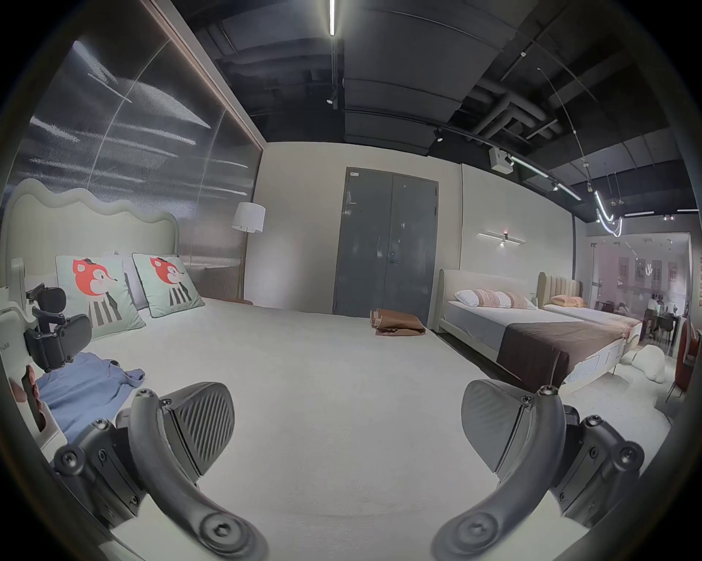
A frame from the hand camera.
Q: Is the point at (301, 320) at a shallower depth than the point at (233, 251)? Return JSON.
A: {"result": true}
Q: Tell me how far into the scene the point at (529, 283) sits, measured from the camera. (Unit: m) Return JSON.
A: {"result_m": 3.01}
Q: Ranking the point at (246, 339) and the point at (498, 192) by distance from the camera, which comes out farther? Return JSON.
A: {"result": "point at (498, 192)"}
